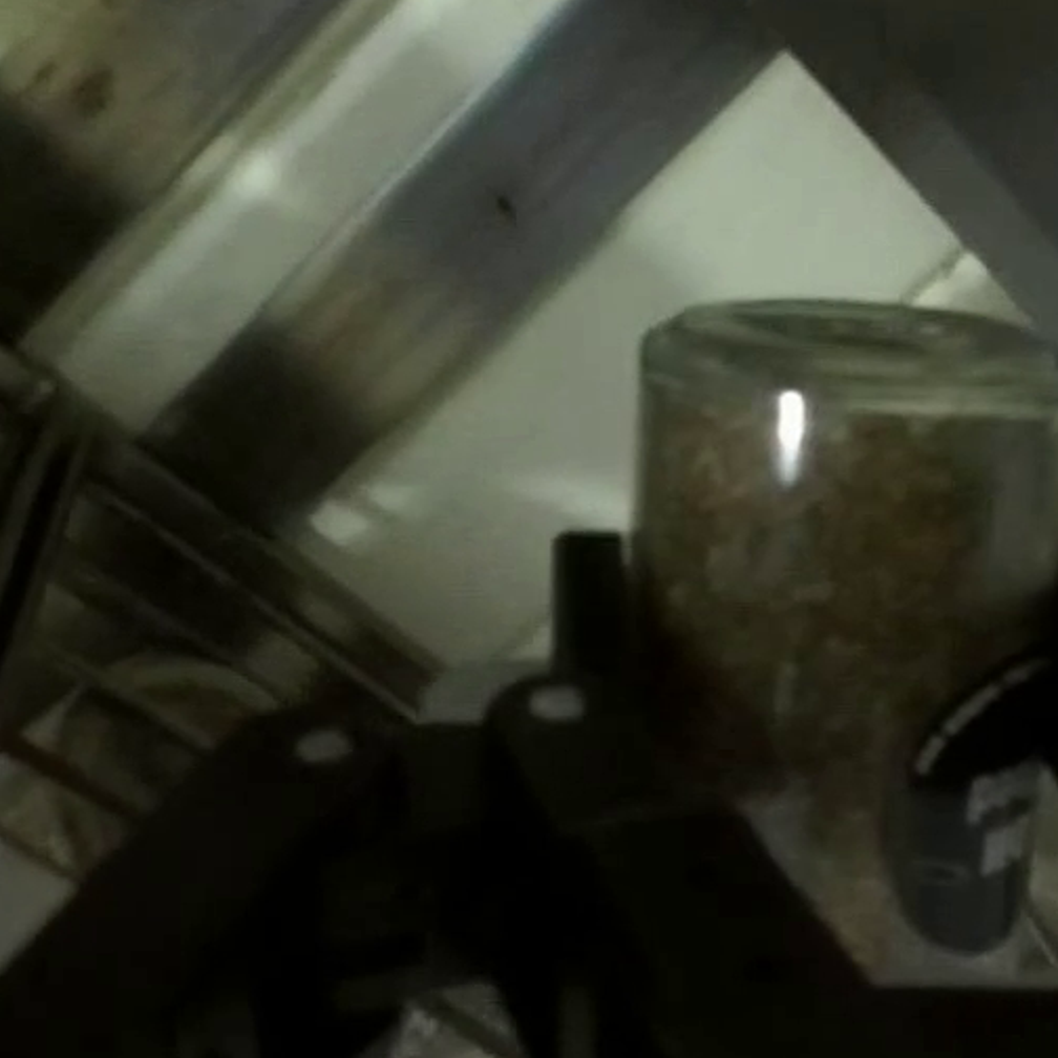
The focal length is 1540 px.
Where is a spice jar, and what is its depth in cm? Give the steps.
Location: (857, 427)
Edges: (643, 606), (1009, 656)
Size in the image = √((1009 - 643)² + (656 - 606)²) = 369 px
True size ≈ 3.2 cm
Depth = focal length · true size / size in the image = 1540 · 3.2 / 369 = 13.4 cm
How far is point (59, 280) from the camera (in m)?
0.202
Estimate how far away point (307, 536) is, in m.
0.225
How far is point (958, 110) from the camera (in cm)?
11.9
